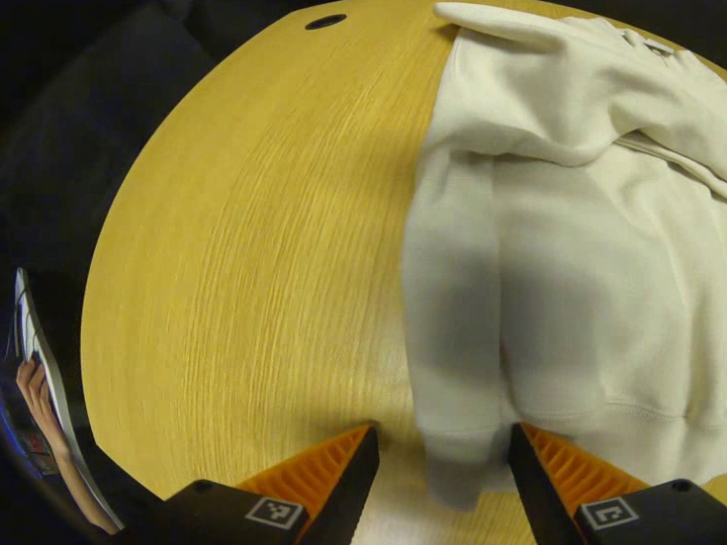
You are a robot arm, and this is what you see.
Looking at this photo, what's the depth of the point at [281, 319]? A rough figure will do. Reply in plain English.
Measured from the camera, the point at [281, 319] is 190 millimetres away.

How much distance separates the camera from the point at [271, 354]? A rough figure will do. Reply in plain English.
From the lens, the point at [271, 354] is about 187 millimetres away.

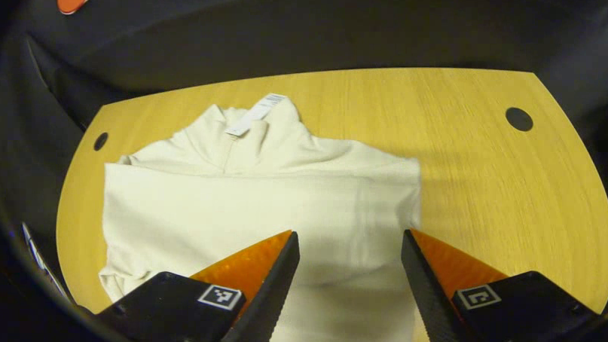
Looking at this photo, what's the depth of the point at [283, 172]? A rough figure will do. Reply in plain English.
Measured from the camera, the point at [283, 172] is 304 millimetres away.

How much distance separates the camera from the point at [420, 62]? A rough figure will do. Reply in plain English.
From the lens, the point at [420, 62] is about 309 millimetres away.

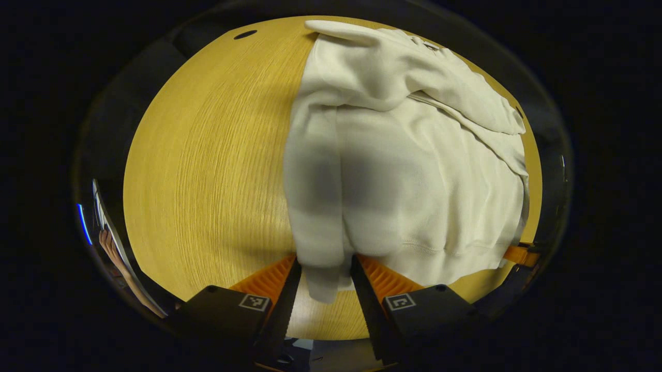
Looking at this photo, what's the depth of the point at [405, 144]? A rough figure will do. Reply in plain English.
Measured from the camera, the point at [405, 144] is 146 millimetres away.

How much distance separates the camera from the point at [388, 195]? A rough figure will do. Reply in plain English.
From the lens, the point at [388, 195] is about 145 millimetres away.

